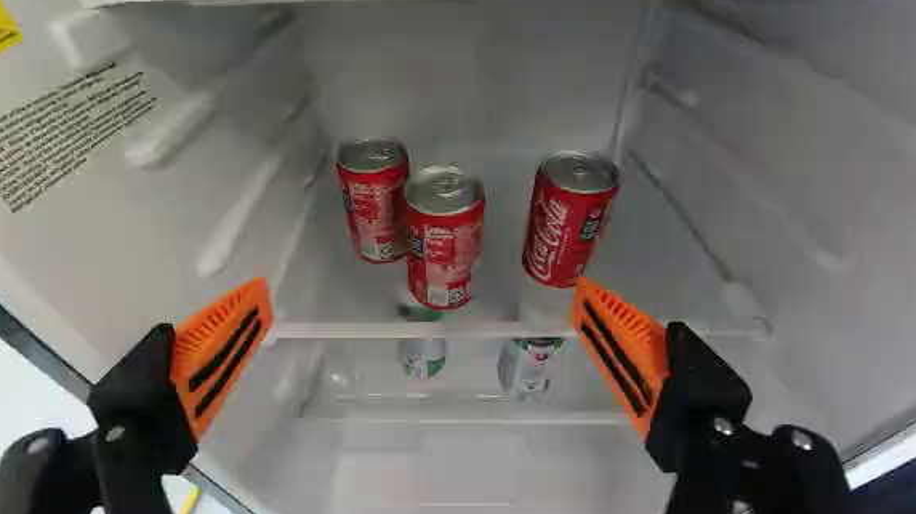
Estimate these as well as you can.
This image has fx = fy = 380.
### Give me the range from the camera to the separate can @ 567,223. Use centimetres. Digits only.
27.2

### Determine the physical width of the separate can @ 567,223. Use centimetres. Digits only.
5.2

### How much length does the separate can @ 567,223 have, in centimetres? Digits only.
11.1

